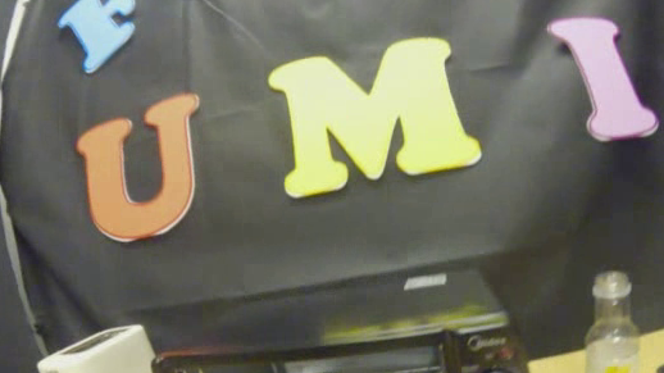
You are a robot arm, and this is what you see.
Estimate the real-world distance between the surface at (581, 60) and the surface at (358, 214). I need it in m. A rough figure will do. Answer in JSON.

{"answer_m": 0.55}

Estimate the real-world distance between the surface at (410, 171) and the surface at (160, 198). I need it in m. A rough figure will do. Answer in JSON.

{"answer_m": 0.47}

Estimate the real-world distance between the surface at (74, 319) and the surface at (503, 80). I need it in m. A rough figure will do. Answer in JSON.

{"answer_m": 0.98}

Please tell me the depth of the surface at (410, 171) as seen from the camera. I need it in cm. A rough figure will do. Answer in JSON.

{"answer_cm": 70}

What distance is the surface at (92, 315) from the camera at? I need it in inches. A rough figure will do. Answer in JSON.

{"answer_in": 28}

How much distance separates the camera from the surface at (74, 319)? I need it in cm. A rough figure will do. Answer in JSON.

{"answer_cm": 68}

